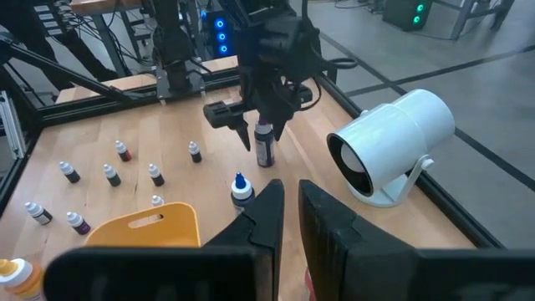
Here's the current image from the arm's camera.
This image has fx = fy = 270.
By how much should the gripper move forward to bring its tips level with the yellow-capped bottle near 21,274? around 14.2 centimetres
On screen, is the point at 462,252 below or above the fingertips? below
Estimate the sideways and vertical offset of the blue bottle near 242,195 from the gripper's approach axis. left: 4.4 centimetres and down: 13.5 centimetres
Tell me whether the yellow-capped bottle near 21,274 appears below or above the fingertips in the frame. below
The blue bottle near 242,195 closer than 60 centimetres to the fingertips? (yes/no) yes
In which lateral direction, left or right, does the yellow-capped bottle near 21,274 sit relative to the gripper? left
